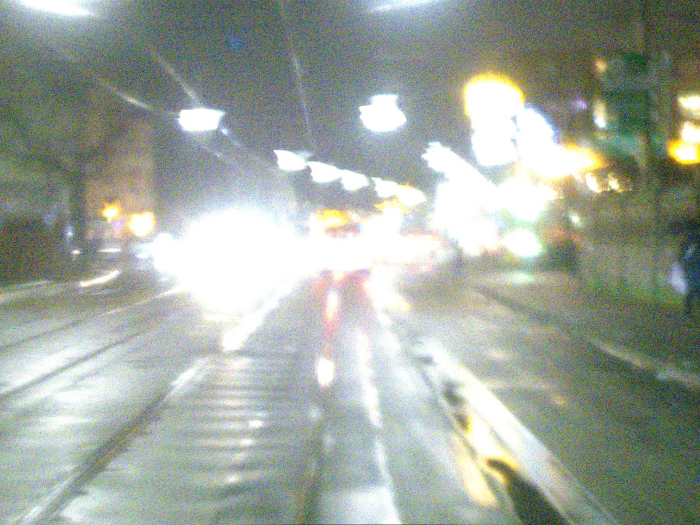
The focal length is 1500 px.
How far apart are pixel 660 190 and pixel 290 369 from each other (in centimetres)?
1917

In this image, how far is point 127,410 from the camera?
1338 centimetres

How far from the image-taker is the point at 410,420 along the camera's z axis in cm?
1302

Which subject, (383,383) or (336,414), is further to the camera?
(383,383)

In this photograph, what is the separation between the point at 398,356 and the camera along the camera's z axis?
20.0 m

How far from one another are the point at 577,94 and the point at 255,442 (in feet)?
158

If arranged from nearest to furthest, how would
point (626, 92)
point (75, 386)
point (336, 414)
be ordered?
1. point (336, 414)
2. point (75, 386)
3. point (626, 92)

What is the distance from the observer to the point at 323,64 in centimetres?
3536

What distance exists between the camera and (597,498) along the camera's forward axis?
29.5ft

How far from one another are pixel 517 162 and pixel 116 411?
5536 cm

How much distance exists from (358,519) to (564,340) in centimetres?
1736

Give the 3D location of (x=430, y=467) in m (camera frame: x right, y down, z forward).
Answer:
(0.56, 1.41, 10.41)

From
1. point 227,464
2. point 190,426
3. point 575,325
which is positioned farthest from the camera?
point 575,325

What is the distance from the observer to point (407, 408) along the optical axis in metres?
14.1

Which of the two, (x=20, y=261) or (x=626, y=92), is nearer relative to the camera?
(x=626, y=92)

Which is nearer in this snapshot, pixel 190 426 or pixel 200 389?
pixel 190 426

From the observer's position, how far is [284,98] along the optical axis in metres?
35.6

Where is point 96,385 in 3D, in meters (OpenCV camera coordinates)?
(-2.68, 1.30, 15.87)

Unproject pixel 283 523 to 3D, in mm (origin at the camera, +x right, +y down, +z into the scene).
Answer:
(-366, 1429, 8275)

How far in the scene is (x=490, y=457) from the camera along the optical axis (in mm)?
10771

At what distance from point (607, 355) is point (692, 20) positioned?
11429mm

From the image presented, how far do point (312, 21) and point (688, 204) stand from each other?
10.8 m

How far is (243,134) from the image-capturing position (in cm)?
3539
